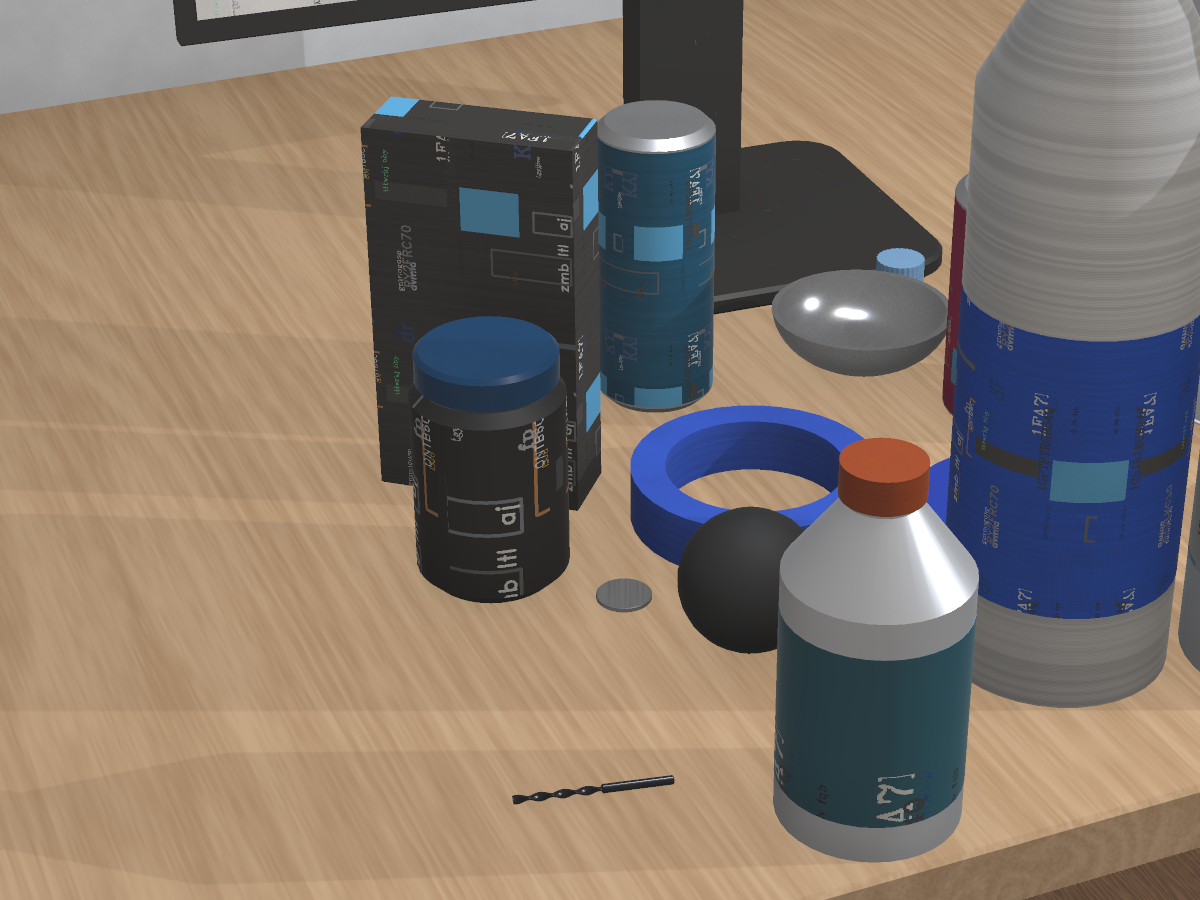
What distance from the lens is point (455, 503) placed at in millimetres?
1013

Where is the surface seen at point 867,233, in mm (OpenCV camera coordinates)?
(137, -111, 1319)

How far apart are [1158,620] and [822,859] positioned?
0.172m

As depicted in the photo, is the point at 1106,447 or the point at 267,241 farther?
the point at 267,241

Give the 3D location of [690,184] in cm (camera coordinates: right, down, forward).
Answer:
(3.9, -11.5, 112.1)

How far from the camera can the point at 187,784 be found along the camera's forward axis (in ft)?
3.074

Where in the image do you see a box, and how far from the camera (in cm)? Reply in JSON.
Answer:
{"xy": [483, 250], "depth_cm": 105.3}

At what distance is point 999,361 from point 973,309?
0.070ft

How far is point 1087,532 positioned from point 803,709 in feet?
0.443

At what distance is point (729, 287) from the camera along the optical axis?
1266 mm

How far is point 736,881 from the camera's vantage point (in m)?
0.886

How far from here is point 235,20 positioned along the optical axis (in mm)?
1193

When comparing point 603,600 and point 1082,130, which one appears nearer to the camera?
point 1082,130

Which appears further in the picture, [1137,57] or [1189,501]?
[1189,501]

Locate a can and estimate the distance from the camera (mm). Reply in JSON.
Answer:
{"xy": [656, 254], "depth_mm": 1133}

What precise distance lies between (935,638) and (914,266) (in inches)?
16.84

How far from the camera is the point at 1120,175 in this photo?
34.07 inches

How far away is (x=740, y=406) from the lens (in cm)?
113.1

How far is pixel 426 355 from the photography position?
1005mm
